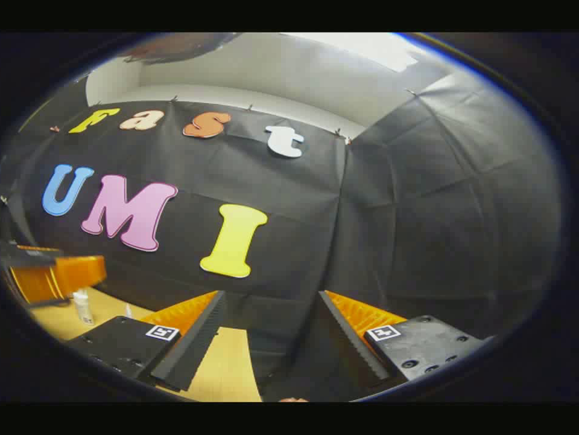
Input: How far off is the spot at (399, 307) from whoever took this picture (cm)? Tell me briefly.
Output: Along the camera's viewing axis, the spot at (399, 307) is 41.7 centimetres out.
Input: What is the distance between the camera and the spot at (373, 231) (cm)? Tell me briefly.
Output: The z-distance from the camera to the spot at (373, 231) is 62.5 centimetres.
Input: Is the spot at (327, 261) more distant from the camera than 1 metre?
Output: No
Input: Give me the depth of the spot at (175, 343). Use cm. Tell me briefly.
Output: Seen from the camera, the spot at (175, 343) lies at a depth of 5.0 centimetres.
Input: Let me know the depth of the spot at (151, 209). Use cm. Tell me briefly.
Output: The spot at (151, 209) lies at roughly 49.7 centimetres from the camera.
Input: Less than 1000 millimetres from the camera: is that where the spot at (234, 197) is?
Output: Yes
